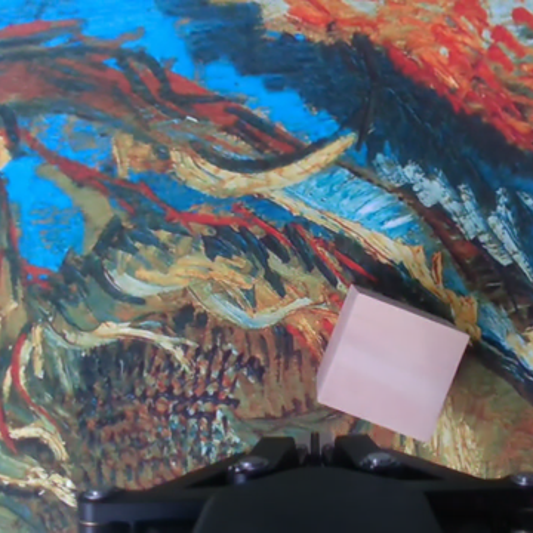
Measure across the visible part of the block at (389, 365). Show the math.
Actual size ≈ 5.9 cm
Edges: (369, 420), (411, 308)
Apparent size = √((411 - 369)² + (420 - 308)²) = 120 px
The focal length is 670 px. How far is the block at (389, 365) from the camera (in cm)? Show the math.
Distance from the camera = focal length · actual size / apparent size = 670 · 5.9 / 120 = 32.9 cm
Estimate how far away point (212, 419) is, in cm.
38.4
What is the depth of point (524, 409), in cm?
38.9
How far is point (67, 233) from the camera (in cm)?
37.6
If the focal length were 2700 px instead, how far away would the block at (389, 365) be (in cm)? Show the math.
Distance from the camera = focal length · actual size / apparent size = 2700 · 5.9 / 120 = 132.8 cm
